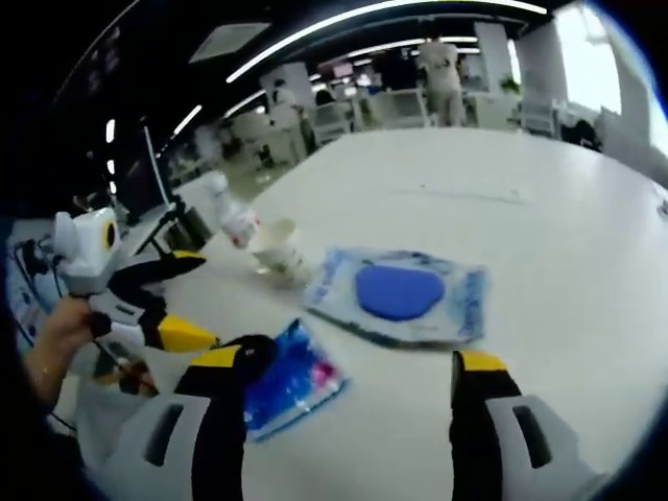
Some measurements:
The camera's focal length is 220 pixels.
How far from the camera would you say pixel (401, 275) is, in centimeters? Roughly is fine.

27 cm

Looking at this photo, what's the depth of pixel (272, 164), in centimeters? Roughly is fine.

396 cm

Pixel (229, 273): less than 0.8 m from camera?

yes

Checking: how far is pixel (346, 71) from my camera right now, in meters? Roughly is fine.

2.44 m

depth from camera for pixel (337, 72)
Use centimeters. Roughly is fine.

247 cm

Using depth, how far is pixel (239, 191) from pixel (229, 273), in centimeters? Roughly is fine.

354 cm

